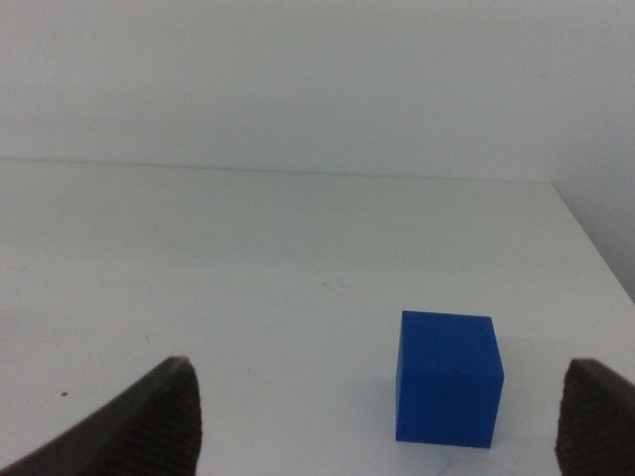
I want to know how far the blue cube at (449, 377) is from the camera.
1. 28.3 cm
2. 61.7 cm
1.
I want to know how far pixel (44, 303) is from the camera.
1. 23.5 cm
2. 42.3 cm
2.
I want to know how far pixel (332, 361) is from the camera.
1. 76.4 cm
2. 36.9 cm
2.
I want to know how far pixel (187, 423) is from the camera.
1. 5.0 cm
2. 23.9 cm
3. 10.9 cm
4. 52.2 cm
3.
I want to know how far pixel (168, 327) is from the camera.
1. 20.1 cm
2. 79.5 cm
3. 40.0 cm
3.
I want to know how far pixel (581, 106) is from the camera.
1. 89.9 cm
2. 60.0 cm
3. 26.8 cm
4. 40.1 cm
2.
